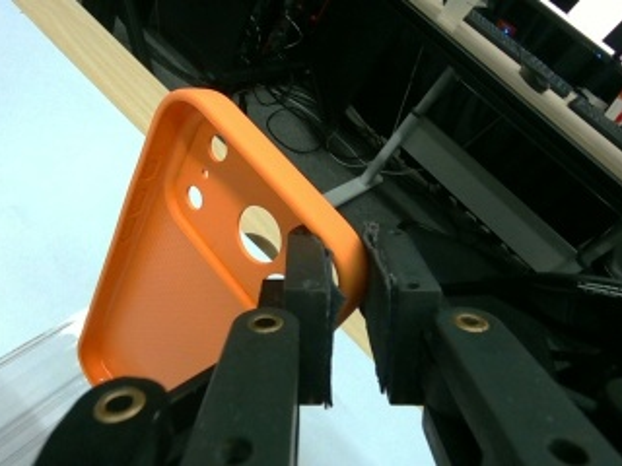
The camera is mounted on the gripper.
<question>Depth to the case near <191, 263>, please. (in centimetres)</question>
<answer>13.4 cm</answer>
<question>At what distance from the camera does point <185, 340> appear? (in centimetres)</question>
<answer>15.4 cm</answer>
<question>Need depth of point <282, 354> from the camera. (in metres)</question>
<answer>0.062 m</answer>
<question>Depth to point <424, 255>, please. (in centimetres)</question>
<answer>90.9 cm</answer>
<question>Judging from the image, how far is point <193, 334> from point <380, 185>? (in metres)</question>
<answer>1.788 m</answer>
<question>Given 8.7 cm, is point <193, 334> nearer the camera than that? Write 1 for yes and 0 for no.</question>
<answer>0</answer>
